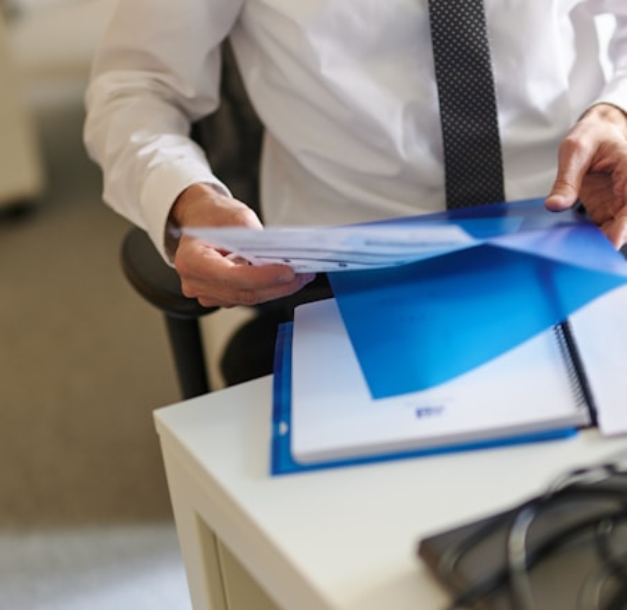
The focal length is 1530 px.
Distance from the blue binder seen at <285, 426> to pixel <322, 111>?
About 44 cm.

Distance from pixel <286, 194> to pixel <300, 128>?
About 9 cm.

From where this photo was taken, how far away is the blue binder?
About 110 cm.

